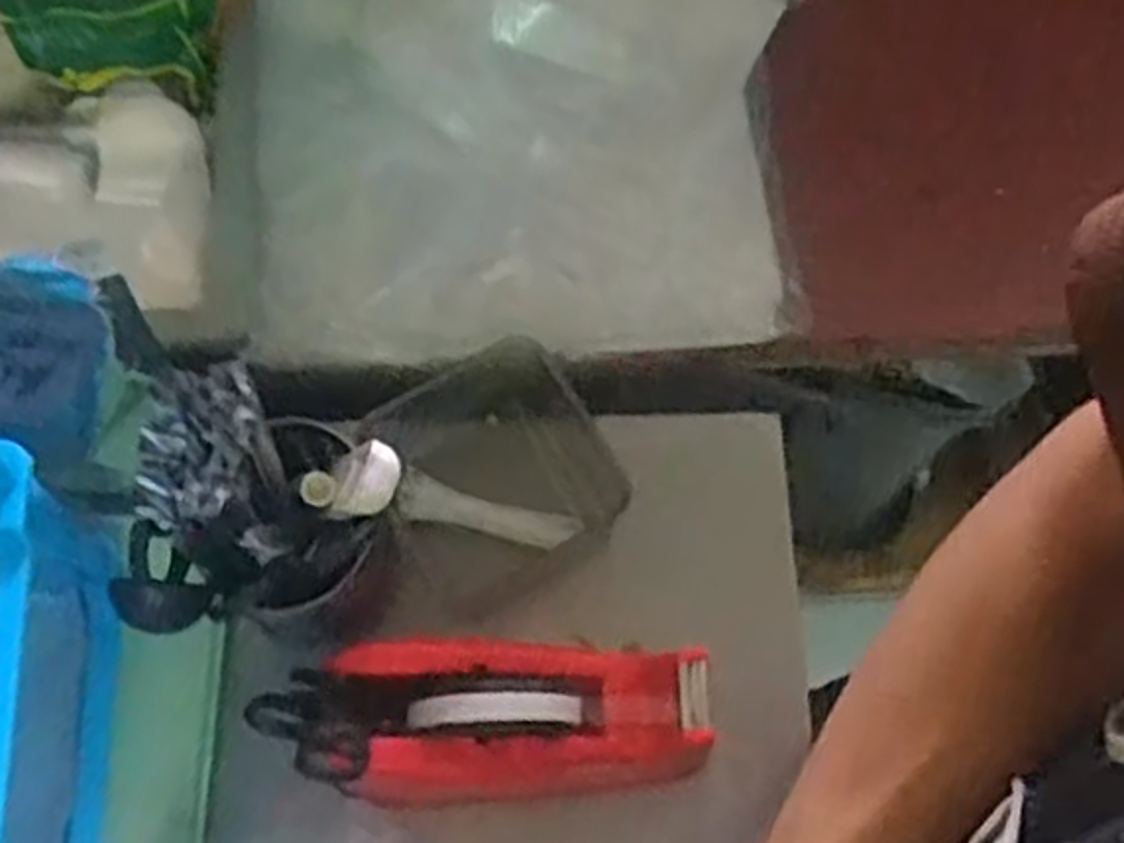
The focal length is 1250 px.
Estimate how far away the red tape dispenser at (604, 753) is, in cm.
62.3
